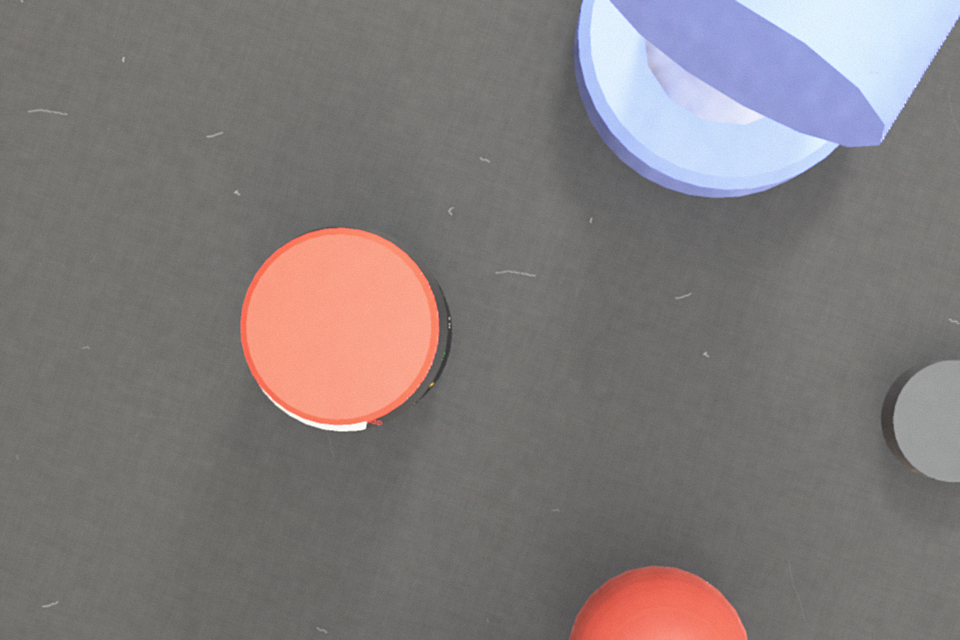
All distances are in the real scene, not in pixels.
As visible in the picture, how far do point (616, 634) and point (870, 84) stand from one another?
0.750ft

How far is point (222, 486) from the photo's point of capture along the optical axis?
21.56 inches

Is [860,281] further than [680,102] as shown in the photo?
Yes

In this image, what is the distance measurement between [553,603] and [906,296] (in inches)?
6.97

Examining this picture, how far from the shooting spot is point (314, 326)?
449mm

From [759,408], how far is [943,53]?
0.15 meters

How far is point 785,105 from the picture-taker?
385 millimetres

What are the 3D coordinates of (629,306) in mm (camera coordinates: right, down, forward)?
(57, -5, 549)

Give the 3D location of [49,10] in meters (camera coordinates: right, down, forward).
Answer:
(-0.164, -0.118, 0.552)

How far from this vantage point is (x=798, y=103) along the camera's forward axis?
37.6 cm

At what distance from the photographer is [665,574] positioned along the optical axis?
0.51 m

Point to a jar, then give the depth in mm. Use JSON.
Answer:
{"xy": [345, 328], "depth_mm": 449}

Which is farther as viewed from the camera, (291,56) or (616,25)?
(291,56)

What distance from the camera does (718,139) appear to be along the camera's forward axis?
0.52 meters

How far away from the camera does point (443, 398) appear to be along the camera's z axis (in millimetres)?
548

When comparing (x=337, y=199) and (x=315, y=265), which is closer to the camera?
(x=315, y=265)

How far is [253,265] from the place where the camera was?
55.0 cm

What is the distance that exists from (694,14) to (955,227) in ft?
0.77
